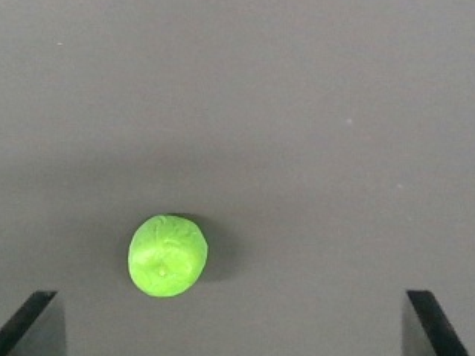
- How much jaw opening does the apple @ (167, 258) require? I need it in cm. Round it. Just the number.
= 8
- Where along the depth axis is the apple @ (167, 258), counting from the camera? I need it in cm. Round it. Just the number.
= 54
